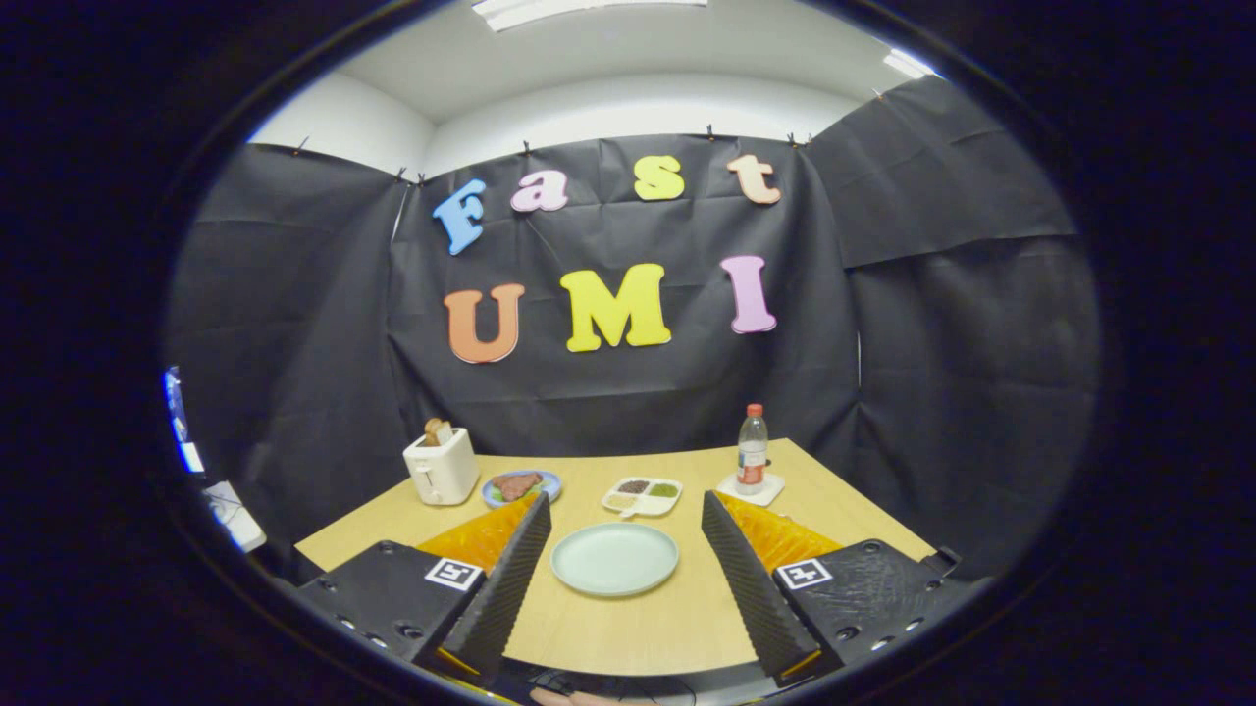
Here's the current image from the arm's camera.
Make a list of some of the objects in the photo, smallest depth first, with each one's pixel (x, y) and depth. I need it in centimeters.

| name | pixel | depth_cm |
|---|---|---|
| light green plate | [608, 559] | 41.0 |
| white toaster | [446, 474] | 54.4 |
| plastic bottle | [753, 440] | 58.0 |
| white divided tray | [627, 505] | 59.6 |
| brown steak | [511, 487] | 63.0 |
| blue plate | [550, 483] | 69.2 |
| colorful foam letter | [455, 214] | 99.0 |
| colorful foam letter | [545, 190] | 100.6 |
| colorful foam letter | [464, 342] | 101.4 |
| colorful foam letter | [751, 173] | 101.5 |
| colorful foam letter | [658, 177] | 102.3 |
| black curtain | [684, 205] | 103.9 |
| colorful foam letter | [753, 316] | 105.1 |
| colorful foam letter | [638, 298] | 106.0 |

